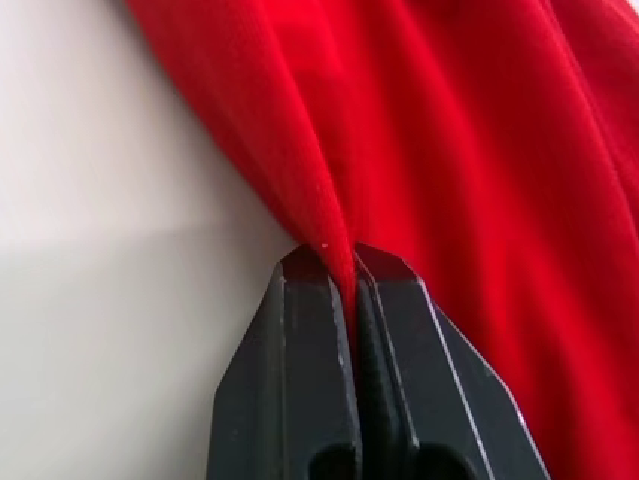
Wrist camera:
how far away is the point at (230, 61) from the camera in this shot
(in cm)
Around 8.8 centimetres.

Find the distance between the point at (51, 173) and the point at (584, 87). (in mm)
Straight line: 114 millimetres.

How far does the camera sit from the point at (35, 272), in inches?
Depth: 3.4 inches.

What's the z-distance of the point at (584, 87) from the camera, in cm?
The camera is 13.5 centimetres from the point at (584, 87).

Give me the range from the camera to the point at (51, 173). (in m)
It's roughly 0.095 metres from the lens.

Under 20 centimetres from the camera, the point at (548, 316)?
Yep.

